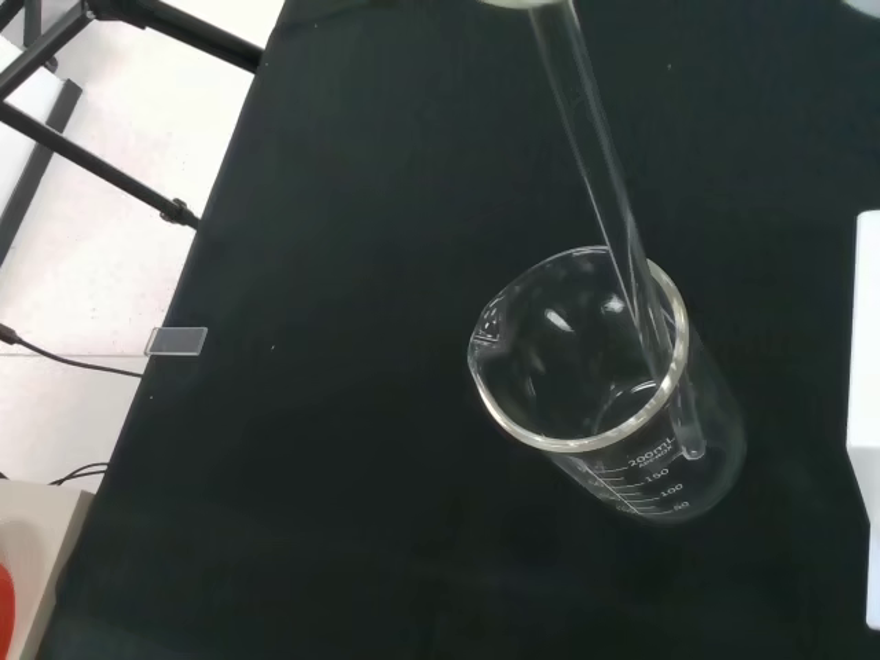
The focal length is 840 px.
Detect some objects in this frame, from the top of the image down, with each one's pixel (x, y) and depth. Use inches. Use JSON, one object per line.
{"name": "clear glass beaker", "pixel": [557, 360], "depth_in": 11.9}
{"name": "white plastic object", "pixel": [40, 525], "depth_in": 19.6}
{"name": "red object", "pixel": [7, 596], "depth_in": 18.9}

